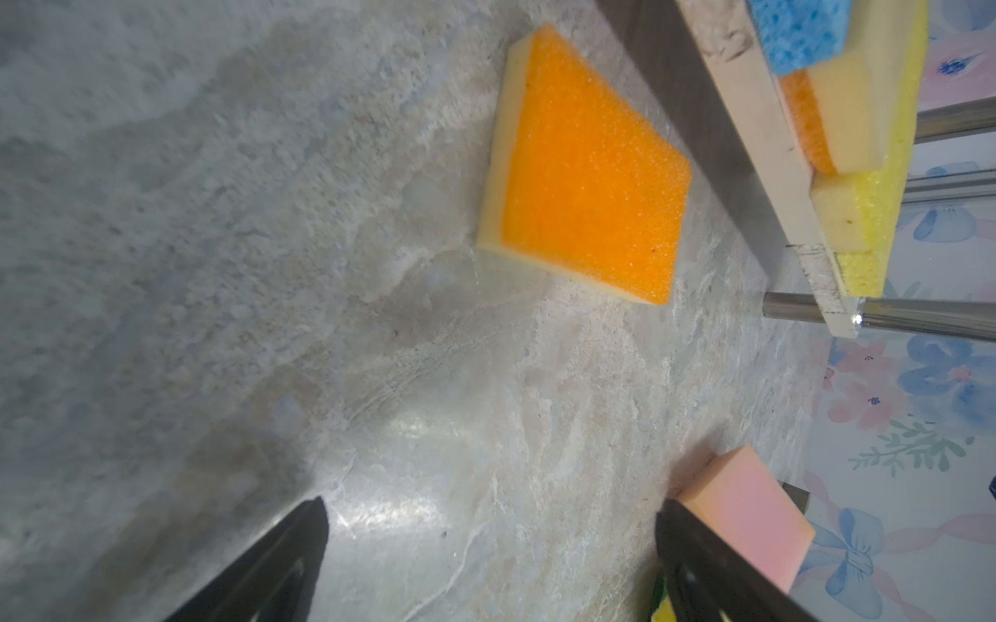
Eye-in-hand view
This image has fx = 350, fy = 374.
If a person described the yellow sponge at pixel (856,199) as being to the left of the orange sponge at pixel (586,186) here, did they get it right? no
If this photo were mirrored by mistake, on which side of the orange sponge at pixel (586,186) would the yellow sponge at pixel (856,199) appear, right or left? left
